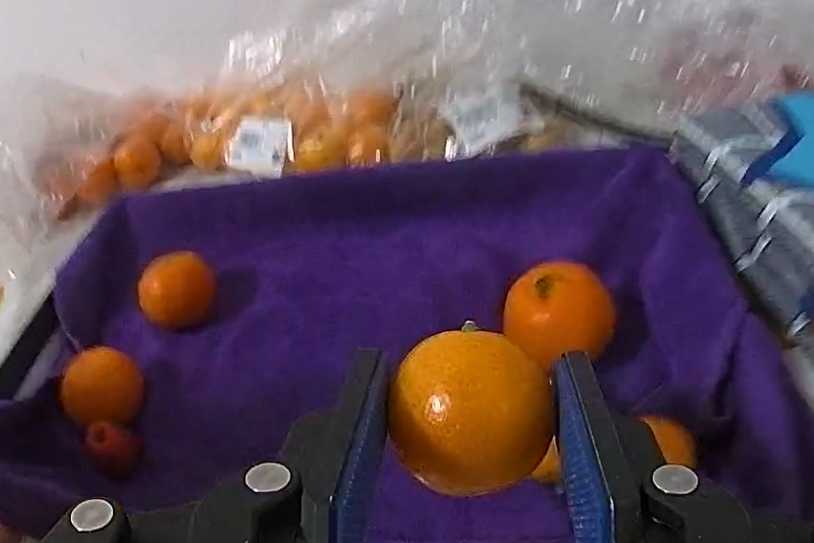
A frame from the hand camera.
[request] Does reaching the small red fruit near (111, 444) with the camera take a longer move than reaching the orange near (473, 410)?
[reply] yes
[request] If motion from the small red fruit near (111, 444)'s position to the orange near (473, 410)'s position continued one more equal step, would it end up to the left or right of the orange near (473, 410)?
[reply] right
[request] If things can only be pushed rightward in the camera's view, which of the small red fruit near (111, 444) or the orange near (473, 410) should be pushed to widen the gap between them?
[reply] the orange
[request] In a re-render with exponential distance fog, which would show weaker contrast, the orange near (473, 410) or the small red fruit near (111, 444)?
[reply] the small red fruit
